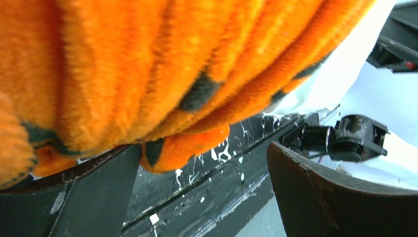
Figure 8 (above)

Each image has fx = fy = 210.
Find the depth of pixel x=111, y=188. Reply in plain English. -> From the viewpoint of this photo, pixel x=111, y=188 is 10.6 cm away.
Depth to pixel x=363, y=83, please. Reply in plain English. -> Pixel x=363, y=83 appears at a camera distance of 62.4 cm.
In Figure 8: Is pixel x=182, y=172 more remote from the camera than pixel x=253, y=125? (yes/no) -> no
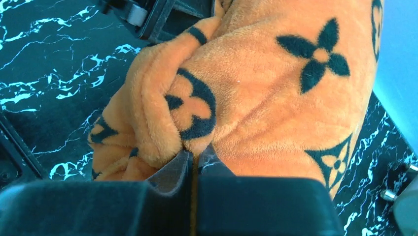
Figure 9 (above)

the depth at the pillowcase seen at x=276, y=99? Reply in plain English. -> Relative to the camera, the pillowcase seen at x=276, y=99 sits at a depth of 13.4 cm.
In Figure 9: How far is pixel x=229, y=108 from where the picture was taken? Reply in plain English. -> Along the camera's viewing axis, pixel x=229, y=108 is 12.7 cm out.
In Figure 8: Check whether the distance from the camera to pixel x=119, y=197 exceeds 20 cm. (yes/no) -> no
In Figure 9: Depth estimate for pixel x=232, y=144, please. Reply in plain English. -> Seen from the camera, pixel x=232, y=144 lies at a depth of 12.9 cm.
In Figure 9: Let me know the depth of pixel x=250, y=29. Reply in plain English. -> By my estimate, pixel x=250, y=29 is 13.2 cm from the camera.
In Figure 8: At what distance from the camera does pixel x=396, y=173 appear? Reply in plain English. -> Pixel x=396, y=173 sits 40.0 cm from the camera.
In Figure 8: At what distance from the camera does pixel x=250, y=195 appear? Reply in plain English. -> In camera coordinates, pixel x=250, y=195 has a depth of 36.9 cm.
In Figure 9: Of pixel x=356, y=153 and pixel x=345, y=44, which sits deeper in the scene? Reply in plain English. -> From the camera's viewpoint, the farther of pixel x=356, y=153 and pixel x=345, y=44 is pixel x=356, y=153.
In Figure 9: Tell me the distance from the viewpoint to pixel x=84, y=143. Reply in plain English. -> From the lens, pixel x=84, y=143 is about 33.3 cm away.
